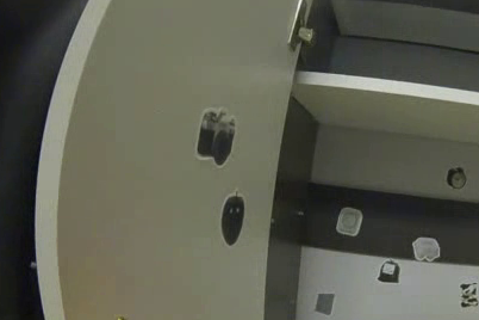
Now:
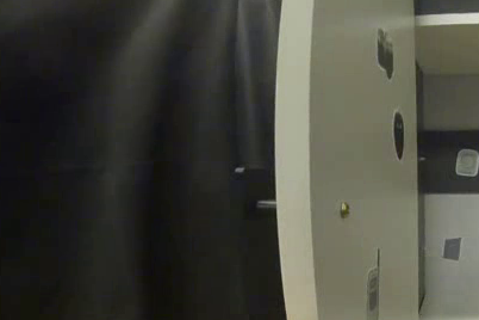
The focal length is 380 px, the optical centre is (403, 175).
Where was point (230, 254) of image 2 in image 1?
hidden
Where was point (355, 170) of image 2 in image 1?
[145, 287]
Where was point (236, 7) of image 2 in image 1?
hidden
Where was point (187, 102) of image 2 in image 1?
hidden
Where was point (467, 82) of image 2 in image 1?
[362, 138]
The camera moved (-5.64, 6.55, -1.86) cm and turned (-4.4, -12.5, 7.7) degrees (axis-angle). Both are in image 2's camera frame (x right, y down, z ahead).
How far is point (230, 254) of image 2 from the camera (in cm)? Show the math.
In image 1: hidden, so can't triangulate
Depth ~ 77.4 cm
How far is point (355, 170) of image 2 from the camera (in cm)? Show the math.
In image 1: (145, 287)
Lens distortion: too large to triangulate
Depth ~ 19.2 cm
